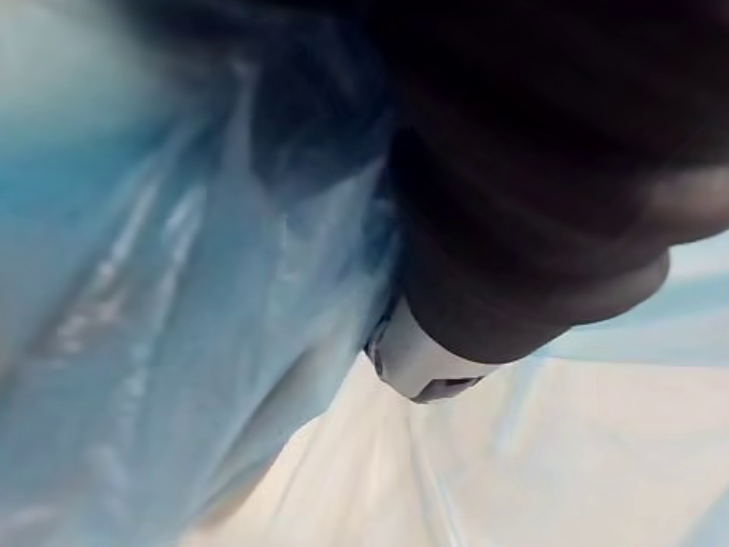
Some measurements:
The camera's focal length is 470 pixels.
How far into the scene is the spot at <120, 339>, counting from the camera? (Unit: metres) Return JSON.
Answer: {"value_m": 0.101}
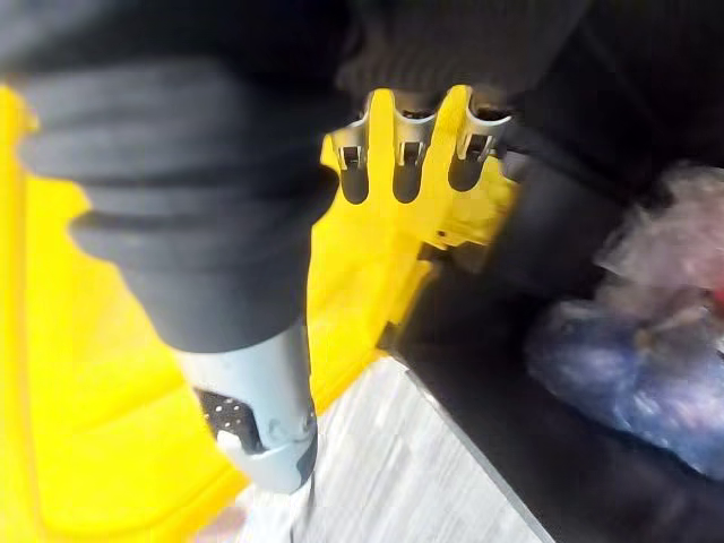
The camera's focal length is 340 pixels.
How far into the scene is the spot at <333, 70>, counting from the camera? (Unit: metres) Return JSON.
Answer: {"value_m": 0.064}
